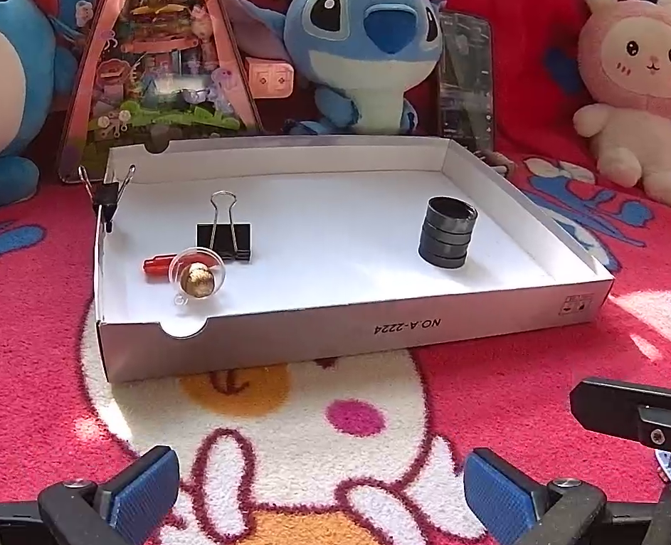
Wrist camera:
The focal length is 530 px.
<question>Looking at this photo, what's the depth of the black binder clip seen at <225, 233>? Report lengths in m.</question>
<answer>Close to 0.319 m.</answer>
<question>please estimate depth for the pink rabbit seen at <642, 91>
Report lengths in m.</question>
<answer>About 0.531 m.</answer>
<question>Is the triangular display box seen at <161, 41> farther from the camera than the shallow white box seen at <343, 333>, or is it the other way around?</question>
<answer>Probably the triangular display box.</answer>
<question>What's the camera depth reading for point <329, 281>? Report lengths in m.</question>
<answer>That's 0.318 m.</answer>
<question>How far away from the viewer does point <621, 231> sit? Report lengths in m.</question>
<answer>The camera is 0.452 m from point <621, 231>.</answer>
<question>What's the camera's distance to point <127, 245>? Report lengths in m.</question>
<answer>It's roughly 0.317 m from the lens.</answer>
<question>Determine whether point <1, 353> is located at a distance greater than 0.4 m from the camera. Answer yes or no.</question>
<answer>No.</answer>
